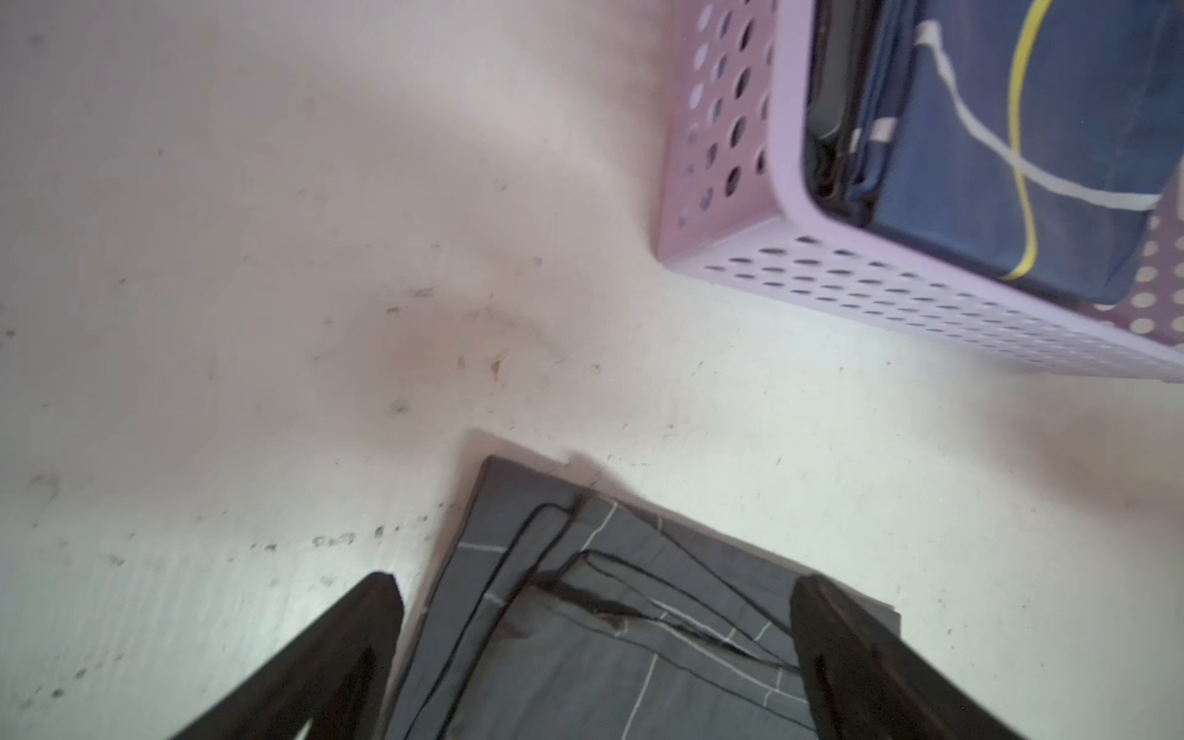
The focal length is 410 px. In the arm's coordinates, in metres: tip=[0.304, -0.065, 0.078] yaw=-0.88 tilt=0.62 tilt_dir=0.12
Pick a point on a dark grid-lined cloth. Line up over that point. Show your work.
Dark grid-lined cloth: pixel (606, 623)
Going straight down, the gripper lands at: (536, 522)
Gap right in the picture: about 0.025 m
Gap up in the picture: about -0.037 m
Picture right, in the arm's axes = (cos(yaw), sin(yaw)) = (cos(-0.88), sin(-0.88)) = (0.637, -0.771)
Picture up, in the arm's axes = (-sin(yaw), cos(yaw)) = (0.771, 0.637)
Move = gap right * picture right + gap up * picture up = 0.025 * (0.637, -0.771) + (-0.037) * (0.771, 0.637) = (-0.013, -0.043) m
Goal = tip + move = (0.304, -0.065) + (-0.013, -0.043) = (0.291, -0.108) m
Length of the move = sqrt((-0.013)^2 + (-0.043)^2) = 0.045 m
Lined up before moving (within 0.02 m)? 0.045 >= 0.02, so no
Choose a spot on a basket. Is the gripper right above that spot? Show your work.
Basket: pixel (746, 232)
Going straight down, the gripper lands at: (536, 522)
Gap right in the picture: about 0.047 m
Gap up in the picture: about 0.085 m
Picture right, in the arm's axes = (cos(yaw), sin(yaw)) = (cos(-0.88), sin(-0.88)) = (0.637, -0.771)
Picture up, in the arm's axes = (-sin(yaw), cos(yaw)) = (0.771, 0.637)
Move = gap right * picture right + gap up * picture up = 0.047 * (0.637, -0.771) + 0.085 * (0.771, 0.637) = (0.095, 0.018) m
Goal = tip + move = (0.304, -0.065) + (0.095, 0.018) = (0.399, -0.047) m
Length of the move = sqrt(0.095^2 + 0.018^2) = 0.097 m
Lined up (within 0.02 m)? 0.097 >= 0.02, so no
